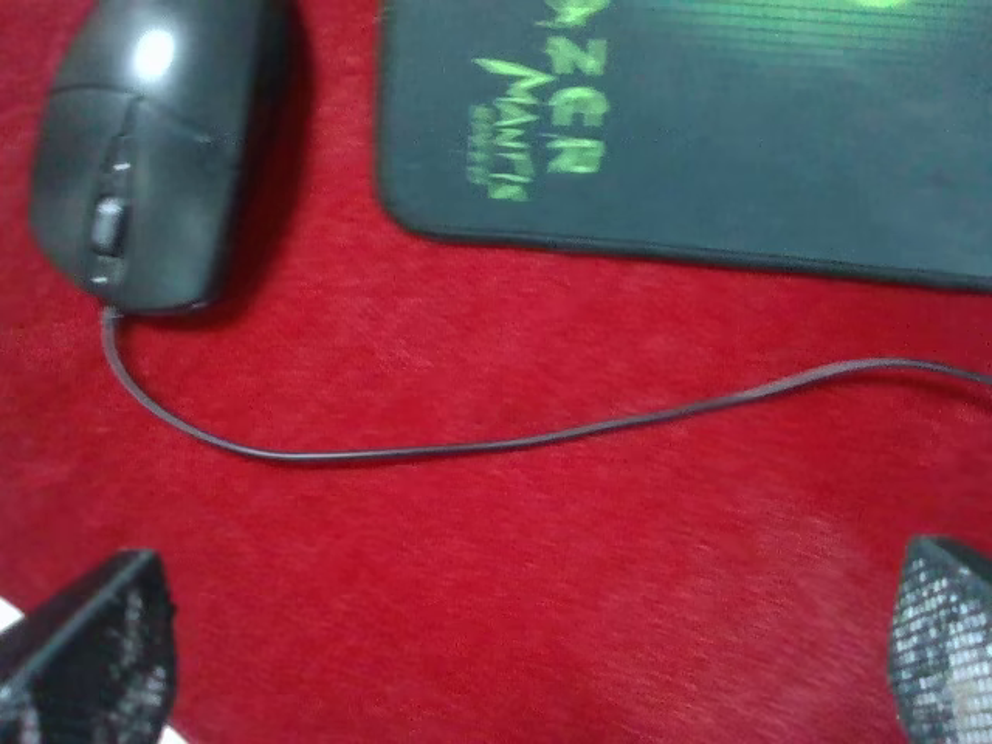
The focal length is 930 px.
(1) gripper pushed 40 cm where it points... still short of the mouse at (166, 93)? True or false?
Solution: False.
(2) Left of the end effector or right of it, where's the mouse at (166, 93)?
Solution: Left.
